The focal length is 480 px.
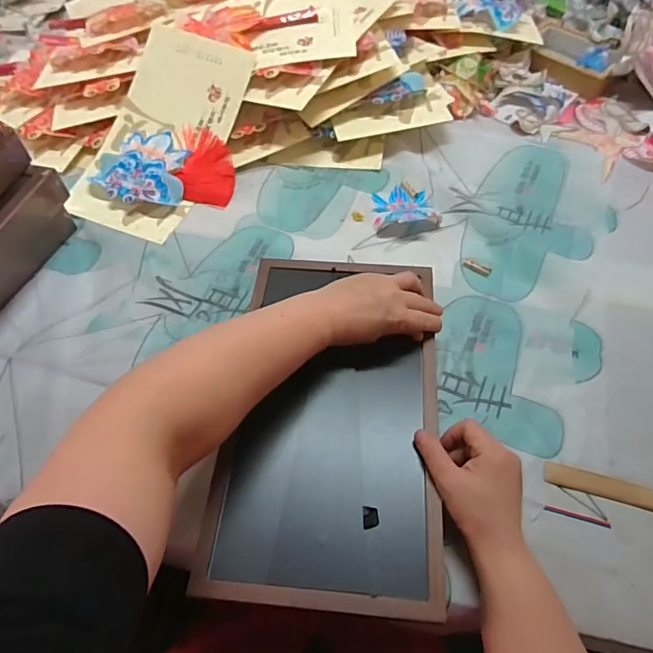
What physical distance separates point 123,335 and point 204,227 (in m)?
0.187

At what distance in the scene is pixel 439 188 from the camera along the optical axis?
687 millimetres

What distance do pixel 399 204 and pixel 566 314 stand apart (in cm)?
26.2

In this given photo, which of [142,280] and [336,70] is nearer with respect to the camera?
[142,280]

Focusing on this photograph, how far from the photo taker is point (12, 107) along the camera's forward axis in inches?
31.01

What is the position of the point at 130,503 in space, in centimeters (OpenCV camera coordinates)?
(-11.2, 10.1, 27.6)

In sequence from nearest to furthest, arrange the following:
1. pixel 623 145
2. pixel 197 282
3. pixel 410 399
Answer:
pixel 410 399 → pixel 197 282 → pixel 623 145

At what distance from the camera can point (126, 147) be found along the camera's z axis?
0.706 metres

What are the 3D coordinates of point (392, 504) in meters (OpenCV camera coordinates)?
(0.057, 0.152, 0.414)

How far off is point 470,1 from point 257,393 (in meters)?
0.853

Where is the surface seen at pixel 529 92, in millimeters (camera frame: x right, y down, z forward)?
(342, -394, 814)

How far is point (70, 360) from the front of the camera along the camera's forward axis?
1.796 ft

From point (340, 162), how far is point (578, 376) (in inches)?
17.53

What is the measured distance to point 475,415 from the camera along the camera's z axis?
498mm

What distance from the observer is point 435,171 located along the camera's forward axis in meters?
0.716

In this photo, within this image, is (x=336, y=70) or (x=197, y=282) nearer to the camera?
(x=197, y=282)

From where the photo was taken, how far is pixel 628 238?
25.28 inches

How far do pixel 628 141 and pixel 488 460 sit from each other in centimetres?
63.7

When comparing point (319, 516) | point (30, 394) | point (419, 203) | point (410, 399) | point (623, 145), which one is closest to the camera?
point (319, 516)

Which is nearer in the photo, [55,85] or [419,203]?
[419,203]

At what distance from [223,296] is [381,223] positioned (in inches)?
9.02

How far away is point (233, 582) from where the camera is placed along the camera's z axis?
37.9cm

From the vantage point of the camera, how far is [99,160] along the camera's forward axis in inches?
27.66
